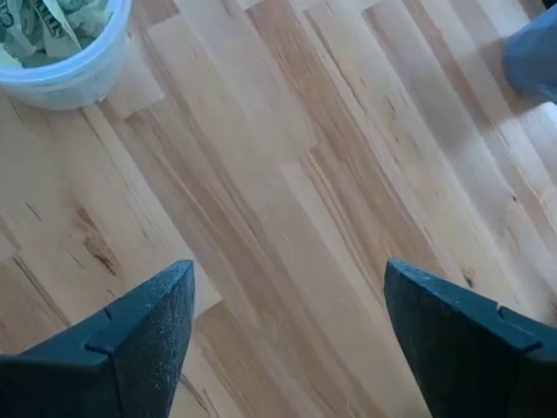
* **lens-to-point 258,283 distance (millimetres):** 277
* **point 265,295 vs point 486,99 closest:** point 265,295
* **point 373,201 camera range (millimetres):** 310
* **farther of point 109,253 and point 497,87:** point 497,87
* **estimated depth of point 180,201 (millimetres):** 265
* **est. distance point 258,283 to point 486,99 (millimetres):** 267
